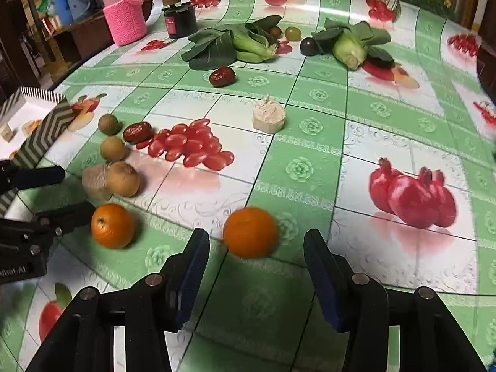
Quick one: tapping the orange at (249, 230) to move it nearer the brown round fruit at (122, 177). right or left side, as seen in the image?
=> Right.
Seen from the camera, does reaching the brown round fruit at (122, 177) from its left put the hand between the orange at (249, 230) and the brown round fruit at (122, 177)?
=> No.
